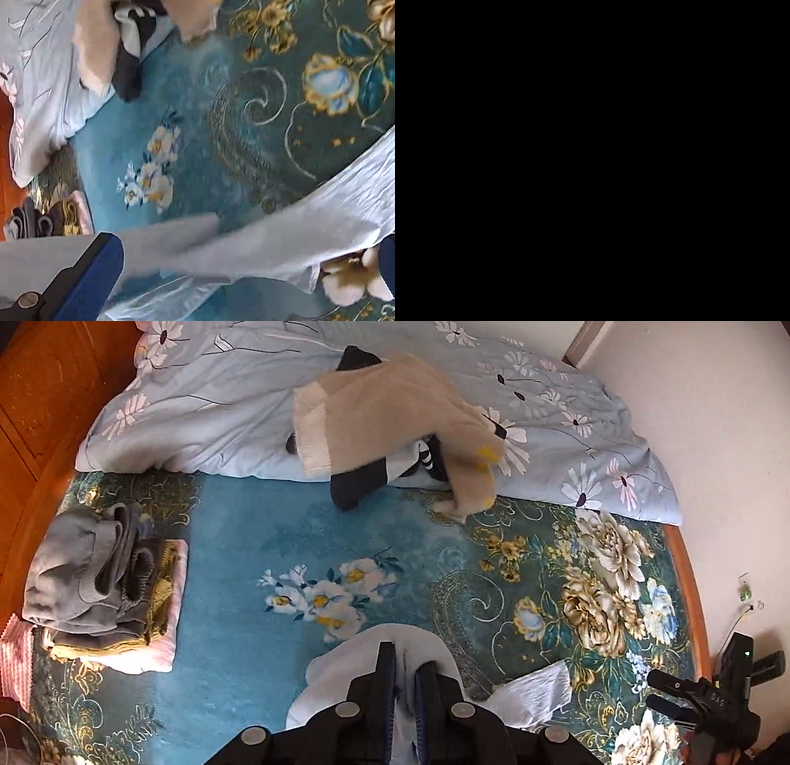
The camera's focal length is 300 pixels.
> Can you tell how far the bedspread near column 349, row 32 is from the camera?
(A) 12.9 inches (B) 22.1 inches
A
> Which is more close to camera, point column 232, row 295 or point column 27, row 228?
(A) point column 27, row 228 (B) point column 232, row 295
B
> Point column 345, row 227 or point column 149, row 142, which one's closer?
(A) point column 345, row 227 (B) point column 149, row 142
A
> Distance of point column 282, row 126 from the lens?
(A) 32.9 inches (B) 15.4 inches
B
